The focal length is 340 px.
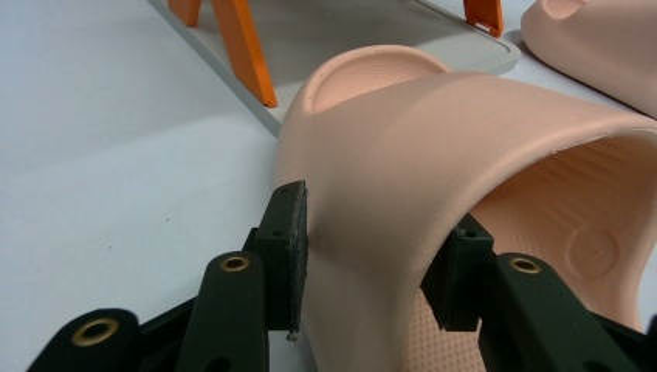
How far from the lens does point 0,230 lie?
0.428 ft

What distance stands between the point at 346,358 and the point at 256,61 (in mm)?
149

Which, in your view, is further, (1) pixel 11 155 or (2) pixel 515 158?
(1) pixel 11 155

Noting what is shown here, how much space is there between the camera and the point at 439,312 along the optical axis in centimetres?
7.5

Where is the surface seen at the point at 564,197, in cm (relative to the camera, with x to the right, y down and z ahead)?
(8.0, 0.4, 11.3)

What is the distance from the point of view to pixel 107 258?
12.8cm

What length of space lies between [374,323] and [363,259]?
1.4 centimetres

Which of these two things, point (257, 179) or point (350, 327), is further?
point (257, 179)

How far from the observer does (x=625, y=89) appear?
25.7 centimetres

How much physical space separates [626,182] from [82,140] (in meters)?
0.222

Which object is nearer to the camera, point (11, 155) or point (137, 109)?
point (11, 155)

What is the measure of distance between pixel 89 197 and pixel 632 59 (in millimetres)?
359

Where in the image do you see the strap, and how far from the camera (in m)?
(434, 155), 0.075 m

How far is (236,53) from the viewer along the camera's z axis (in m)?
0.186

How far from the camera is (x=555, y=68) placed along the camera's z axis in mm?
295

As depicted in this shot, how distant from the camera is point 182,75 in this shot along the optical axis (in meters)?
0.217

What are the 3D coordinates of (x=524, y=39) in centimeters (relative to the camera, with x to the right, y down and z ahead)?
(18.5, -13.8, 31.5)

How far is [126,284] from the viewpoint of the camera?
123mm
